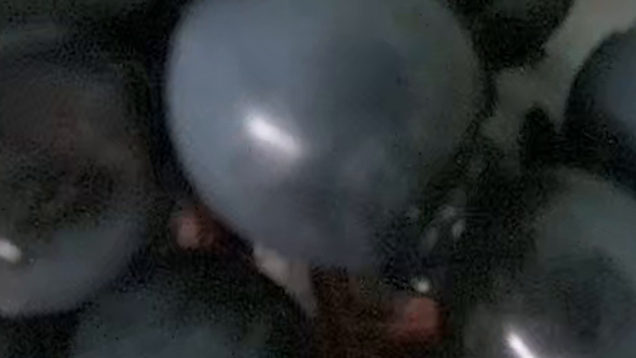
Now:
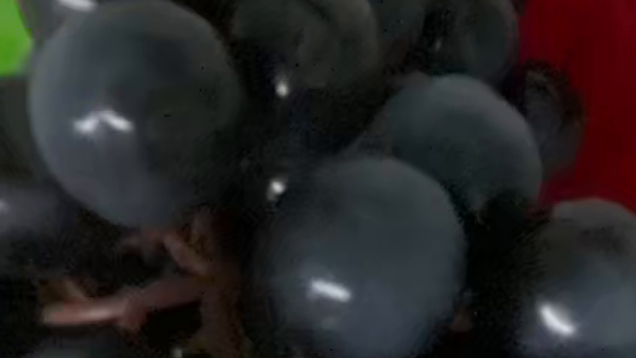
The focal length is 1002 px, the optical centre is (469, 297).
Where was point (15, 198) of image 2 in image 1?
moved
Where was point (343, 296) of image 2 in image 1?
moved
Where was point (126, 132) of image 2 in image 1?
moved
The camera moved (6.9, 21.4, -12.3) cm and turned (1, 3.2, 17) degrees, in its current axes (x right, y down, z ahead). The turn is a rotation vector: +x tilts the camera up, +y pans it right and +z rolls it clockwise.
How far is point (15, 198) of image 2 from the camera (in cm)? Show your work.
Same point in image 1: it moved, so can't triangulate
Depth by eye ≈ 9.4 cm
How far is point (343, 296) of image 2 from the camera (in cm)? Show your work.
Same point in image 1: it moved, so can't triangulate
Depth by eye ≈ 8.7 cm
